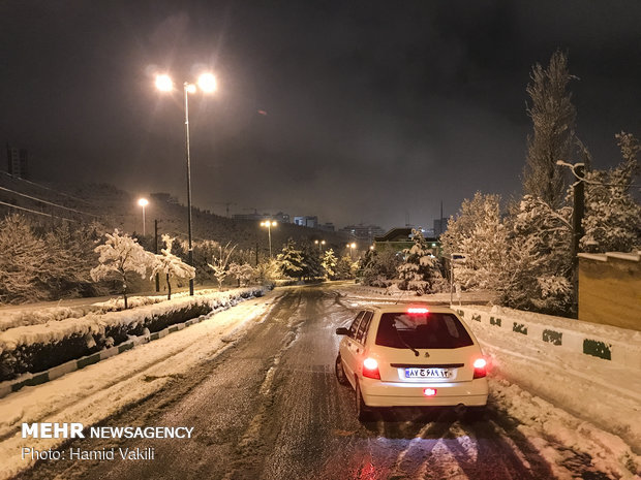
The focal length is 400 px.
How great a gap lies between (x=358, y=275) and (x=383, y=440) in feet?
179

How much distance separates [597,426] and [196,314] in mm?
16286

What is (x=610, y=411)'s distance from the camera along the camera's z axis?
5629mm

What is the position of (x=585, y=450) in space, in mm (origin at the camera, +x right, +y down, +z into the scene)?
(2998, 2384, 4574)

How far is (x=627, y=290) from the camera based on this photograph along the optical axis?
463 inches

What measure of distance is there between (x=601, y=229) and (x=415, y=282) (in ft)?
62.1

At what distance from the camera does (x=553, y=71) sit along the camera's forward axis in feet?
72.5

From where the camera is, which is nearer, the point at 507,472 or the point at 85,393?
the point at 507,472

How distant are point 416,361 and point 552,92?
2259 centimetres

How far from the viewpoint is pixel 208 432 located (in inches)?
211

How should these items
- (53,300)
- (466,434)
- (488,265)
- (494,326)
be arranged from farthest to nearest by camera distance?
1. (53,300)
2. (488,265)
3. (494,326)
4. (466,434)

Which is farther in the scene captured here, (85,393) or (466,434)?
(85,393)

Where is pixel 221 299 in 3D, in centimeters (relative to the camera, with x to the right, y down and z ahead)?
(-575, 349, 2355)

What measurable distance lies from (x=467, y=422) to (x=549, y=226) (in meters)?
15.7

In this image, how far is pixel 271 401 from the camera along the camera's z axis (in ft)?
22.0

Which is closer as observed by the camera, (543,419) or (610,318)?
(543,419)

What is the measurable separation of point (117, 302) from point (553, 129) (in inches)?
913

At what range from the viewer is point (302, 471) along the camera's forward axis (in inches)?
166

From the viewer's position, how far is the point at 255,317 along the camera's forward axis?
1984 cm

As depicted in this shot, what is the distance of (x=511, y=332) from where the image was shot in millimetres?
13008

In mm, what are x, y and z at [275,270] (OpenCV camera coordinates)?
(-7061, 4870, 63531)

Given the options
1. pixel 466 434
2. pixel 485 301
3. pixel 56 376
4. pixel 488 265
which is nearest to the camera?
pixel 466 434

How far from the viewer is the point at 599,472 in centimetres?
409
